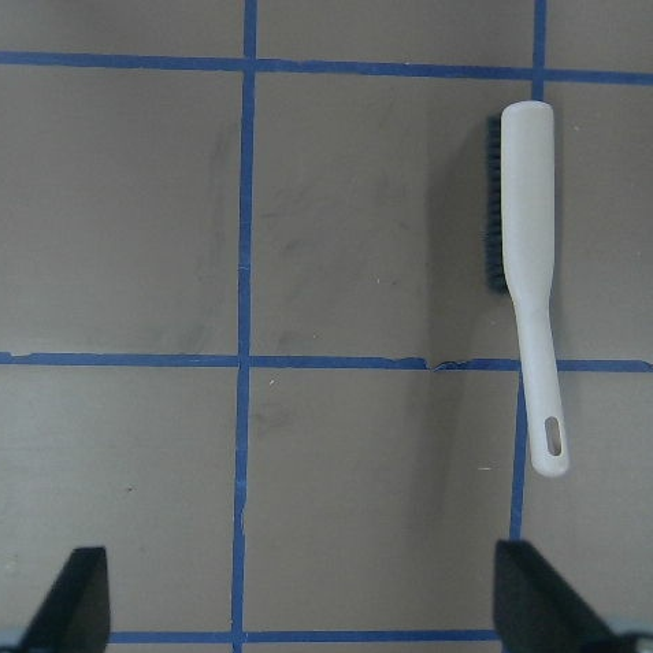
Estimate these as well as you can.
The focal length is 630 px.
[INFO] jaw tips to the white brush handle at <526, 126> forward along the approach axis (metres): 0.338
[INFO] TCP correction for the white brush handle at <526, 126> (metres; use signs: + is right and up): 0.197, 0.182
